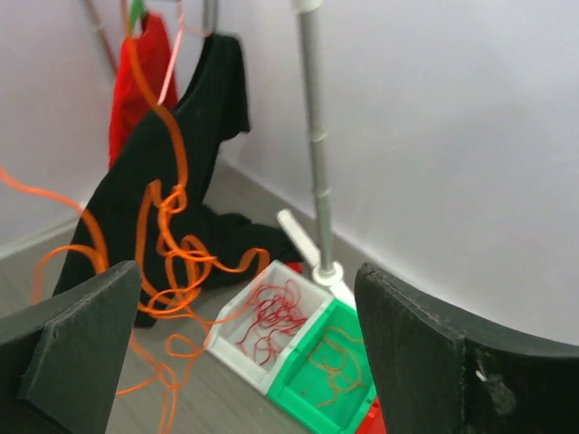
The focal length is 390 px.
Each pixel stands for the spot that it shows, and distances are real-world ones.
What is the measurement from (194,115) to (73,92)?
33.0cm

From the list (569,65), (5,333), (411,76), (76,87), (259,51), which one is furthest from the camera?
(259,51)

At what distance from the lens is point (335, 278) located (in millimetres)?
730

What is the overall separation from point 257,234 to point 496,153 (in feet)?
1.423

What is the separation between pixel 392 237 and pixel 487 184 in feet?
0.704

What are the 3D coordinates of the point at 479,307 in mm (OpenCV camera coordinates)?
(349, 169, 757)

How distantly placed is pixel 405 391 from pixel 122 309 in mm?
89

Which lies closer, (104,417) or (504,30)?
(104,417)

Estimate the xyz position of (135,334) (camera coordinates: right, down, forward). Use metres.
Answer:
(-0.249, 0.190, 0.606)

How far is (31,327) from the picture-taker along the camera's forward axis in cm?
7.7

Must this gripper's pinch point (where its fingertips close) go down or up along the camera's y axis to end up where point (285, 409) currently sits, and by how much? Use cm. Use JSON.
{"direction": "down", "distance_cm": 24.8}

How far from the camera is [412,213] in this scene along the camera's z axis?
766mm

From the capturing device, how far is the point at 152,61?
556mm

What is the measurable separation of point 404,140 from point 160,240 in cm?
46.0

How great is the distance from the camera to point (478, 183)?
66.7 centimetres

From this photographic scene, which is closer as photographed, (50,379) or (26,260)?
(50,379)

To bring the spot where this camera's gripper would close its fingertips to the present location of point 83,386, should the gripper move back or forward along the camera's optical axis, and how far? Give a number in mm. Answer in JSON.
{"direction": "back", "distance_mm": 53}

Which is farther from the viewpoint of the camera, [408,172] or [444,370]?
[408,172]

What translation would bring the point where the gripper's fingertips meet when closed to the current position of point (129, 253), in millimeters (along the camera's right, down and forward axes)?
(-179, 25, 316)

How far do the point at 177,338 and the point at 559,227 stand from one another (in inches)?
23.96

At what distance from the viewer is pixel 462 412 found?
7.7 cm

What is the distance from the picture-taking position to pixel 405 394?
0.103 meters

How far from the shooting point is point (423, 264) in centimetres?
79.6

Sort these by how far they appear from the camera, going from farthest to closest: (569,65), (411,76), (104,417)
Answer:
(411,76), (569,65), (104,417)

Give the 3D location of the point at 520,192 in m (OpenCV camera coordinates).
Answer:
(0.352, -0.038, 0.633)

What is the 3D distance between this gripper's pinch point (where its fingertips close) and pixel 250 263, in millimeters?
590

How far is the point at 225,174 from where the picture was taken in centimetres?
99.4
